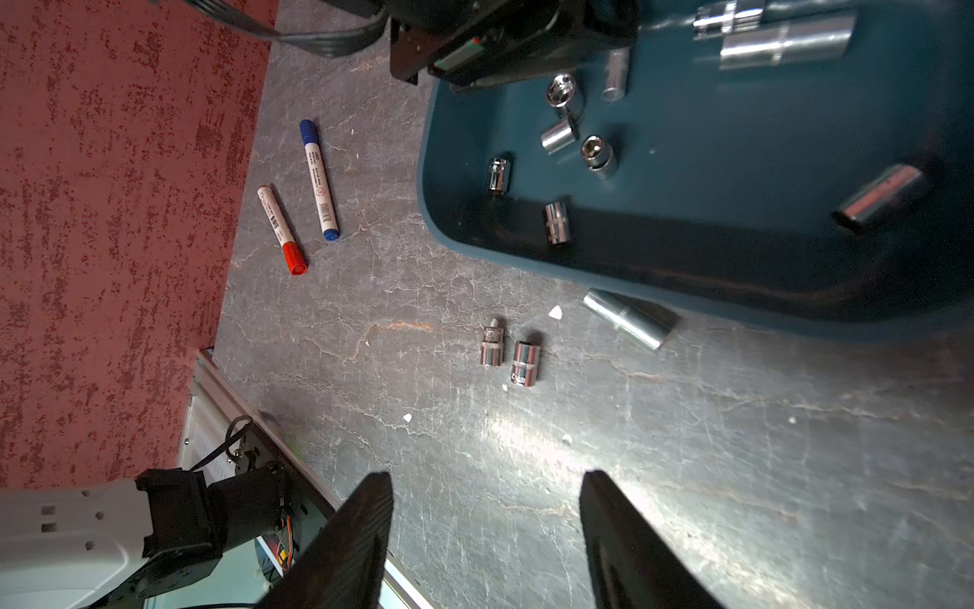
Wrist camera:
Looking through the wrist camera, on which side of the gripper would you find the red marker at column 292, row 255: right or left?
left
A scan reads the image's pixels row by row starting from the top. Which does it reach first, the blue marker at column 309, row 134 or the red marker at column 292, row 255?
the blue marker
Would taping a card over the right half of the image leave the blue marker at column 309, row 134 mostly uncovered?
yes
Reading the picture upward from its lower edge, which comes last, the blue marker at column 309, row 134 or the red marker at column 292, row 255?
the blue marker
